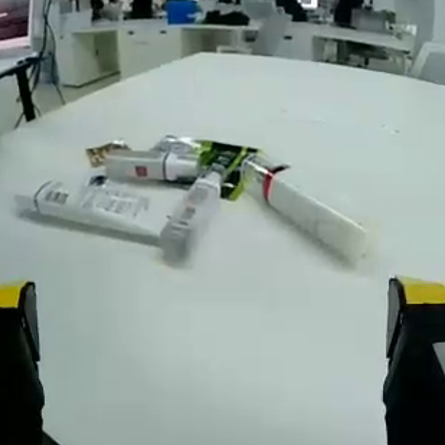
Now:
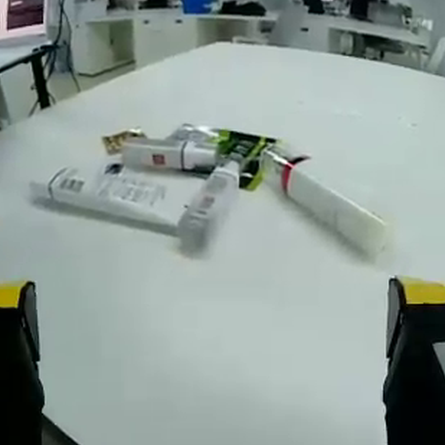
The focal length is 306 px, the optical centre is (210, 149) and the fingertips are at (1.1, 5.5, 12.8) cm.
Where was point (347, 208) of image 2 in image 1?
[328, 215]
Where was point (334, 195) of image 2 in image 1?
[314, 203]
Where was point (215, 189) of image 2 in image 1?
[196, 200]
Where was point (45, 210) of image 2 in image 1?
[31, 223]
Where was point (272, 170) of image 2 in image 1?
[254, 180]
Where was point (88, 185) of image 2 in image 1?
[72, 197]
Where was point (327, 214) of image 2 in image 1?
[308, 222]
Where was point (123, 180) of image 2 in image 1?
[106, 192]
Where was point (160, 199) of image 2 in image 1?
[143, 210]
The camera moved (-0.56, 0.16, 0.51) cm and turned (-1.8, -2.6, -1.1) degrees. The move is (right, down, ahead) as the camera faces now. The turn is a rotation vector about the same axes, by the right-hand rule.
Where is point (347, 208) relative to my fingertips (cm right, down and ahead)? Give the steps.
In image 1: (328, 215)
Lens distortion: too large to triangulate
Estimated depth ≈ 25.3 cm
Right of the camera ≈ 12.4 cm
Down from the camera ≈ 5.3 cm
Offset = (right, down, depth) - fingertips = (12.4, 5.3, 25.3) - (1.1, 5.5, 12.8) = (11.3, -0.2, 12.5) cm
Between the fingers? no
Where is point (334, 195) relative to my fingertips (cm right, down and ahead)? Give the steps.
In image 1: (314, 203)
Lens distortion: too large to triangulate
Estimated depth ≈ 26.6 cm
Right of the camera ≈ 11.5 cm
Down from the camera ≈ 4.3 cm
Offset = (right, down, depth) - fingertips = (11.5, 4.3, 26.6) - (1.1, 5.5, 12.8) = (10.4, -1.2, 13.8) cm
Between the fingers? no
